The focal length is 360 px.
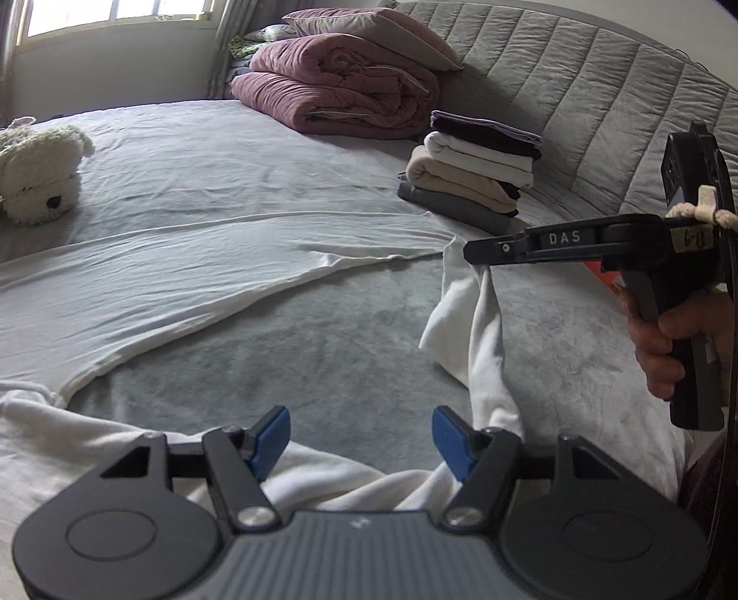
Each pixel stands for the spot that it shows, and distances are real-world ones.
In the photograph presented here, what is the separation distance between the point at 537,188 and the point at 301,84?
706 mm

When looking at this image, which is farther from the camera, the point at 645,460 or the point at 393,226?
the point at 393,226

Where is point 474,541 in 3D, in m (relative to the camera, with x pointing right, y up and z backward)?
(0.019, -0.041, -0.049)

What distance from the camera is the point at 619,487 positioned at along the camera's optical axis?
5.6 centimetres

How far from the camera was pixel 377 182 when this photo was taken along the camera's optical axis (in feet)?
2.03

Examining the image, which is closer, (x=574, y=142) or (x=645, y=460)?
(x=645, y=460)

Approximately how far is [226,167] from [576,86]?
922 millimetres

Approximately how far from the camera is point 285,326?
26.1 centimetres

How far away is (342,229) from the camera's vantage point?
0.42 metres

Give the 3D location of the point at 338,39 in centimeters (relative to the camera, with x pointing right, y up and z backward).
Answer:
(-7.7, 73.3, -80.1)

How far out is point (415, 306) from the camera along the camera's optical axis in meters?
0.32

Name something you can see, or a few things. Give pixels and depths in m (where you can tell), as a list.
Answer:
- plush dog (29,176)
- bed (279,150): 0.661 m

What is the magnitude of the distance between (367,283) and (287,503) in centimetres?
21.9

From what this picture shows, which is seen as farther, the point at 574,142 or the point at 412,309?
the point at 574,142

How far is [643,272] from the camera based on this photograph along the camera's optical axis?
168 mm

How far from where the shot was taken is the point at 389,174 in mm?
677

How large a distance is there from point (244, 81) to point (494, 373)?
4.400 feet

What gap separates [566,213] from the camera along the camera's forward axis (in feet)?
2.52
